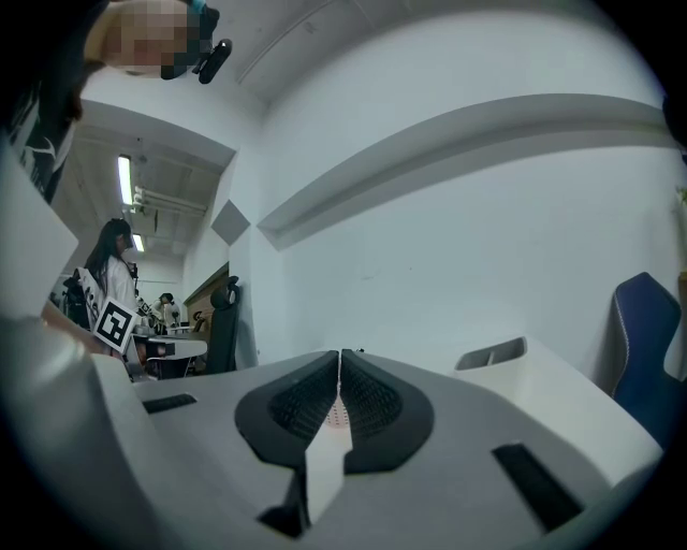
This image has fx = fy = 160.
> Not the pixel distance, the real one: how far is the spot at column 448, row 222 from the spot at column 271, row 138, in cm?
That's roughly 139.9 centimeters.
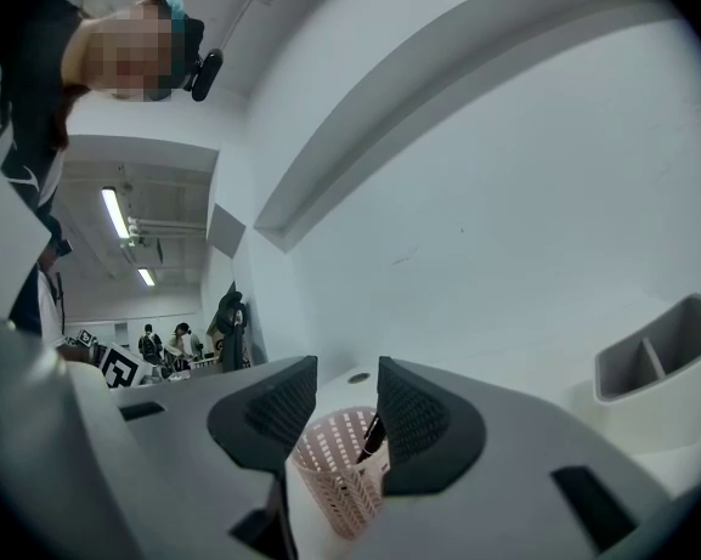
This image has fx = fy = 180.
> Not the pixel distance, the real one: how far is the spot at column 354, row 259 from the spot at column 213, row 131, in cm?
That's roughly 146.0 centimeters.
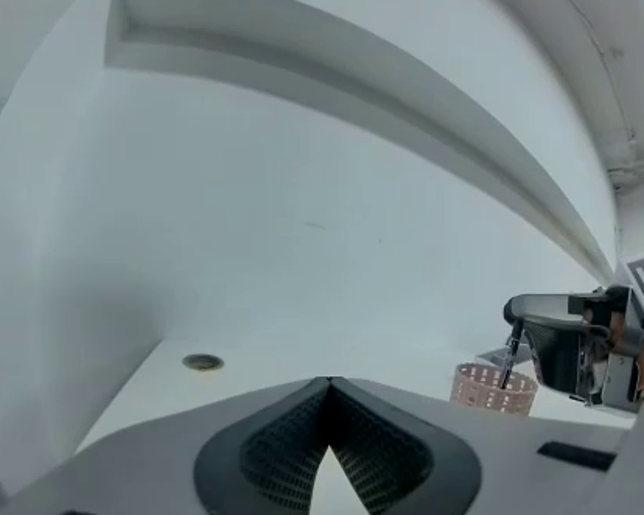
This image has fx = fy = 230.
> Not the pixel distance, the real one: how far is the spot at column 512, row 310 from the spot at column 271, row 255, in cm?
That's roughly 42.7 centimeters.
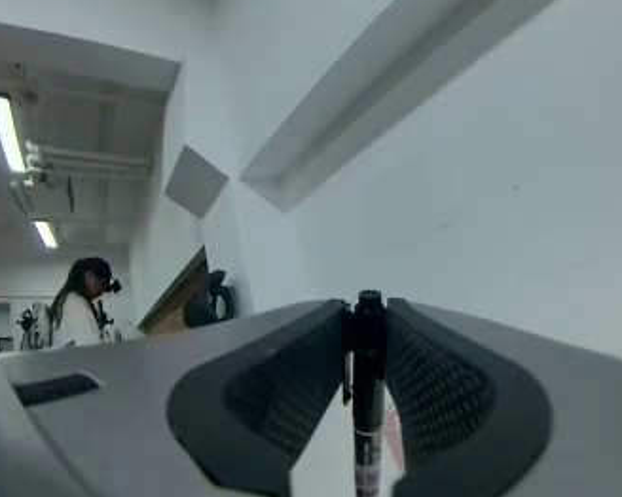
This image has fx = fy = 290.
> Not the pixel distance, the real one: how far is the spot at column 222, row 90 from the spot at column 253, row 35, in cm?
That's roughly 30.8 centimeters.
